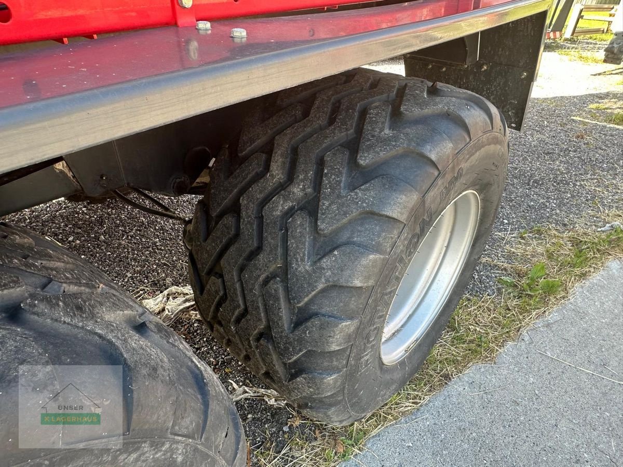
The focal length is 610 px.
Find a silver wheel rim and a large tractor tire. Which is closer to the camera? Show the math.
Silver wheel rim: at (430, 277), depth ≈ 212.6 cm
Large tractor tire: at (348, 234), depth ≈ 142.7 cm
Depths: 142.7 < 212.6
Closer to the camera: large tractor tire
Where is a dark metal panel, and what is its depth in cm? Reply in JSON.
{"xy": [495, 66], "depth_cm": 215.9}
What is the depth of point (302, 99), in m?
1.55
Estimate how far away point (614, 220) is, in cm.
295.8
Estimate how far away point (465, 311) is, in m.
2.34
